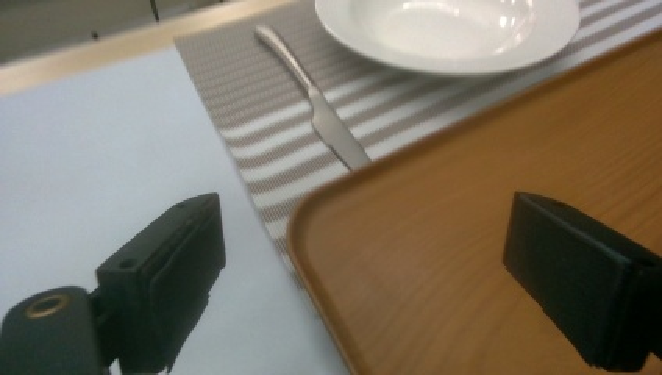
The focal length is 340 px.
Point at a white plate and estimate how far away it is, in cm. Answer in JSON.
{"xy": [437, 36], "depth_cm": 30.3}
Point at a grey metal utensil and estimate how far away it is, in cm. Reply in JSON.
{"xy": [331, 130], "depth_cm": 24.4}
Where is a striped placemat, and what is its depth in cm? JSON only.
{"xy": [395, 105], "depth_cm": 25.9}
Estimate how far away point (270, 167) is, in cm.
22.5
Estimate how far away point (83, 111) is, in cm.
26.7
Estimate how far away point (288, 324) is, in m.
0.166
